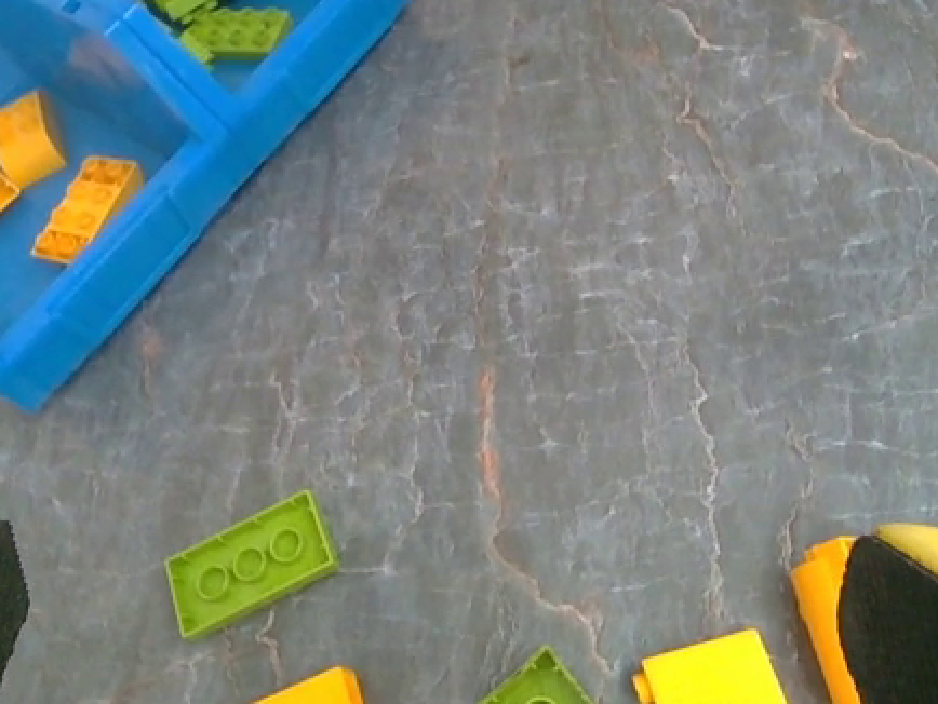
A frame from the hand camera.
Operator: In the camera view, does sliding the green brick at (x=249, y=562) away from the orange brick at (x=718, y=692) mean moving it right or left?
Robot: left
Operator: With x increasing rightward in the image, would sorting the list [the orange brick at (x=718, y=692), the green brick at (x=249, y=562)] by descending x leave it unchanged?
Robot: yes
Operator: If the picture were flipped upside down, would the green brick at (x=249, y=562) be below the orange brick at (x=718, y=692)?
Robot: yes
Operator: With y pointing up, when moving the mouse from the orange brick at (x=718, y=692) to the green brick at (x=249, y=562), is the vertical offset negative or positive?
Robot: positive
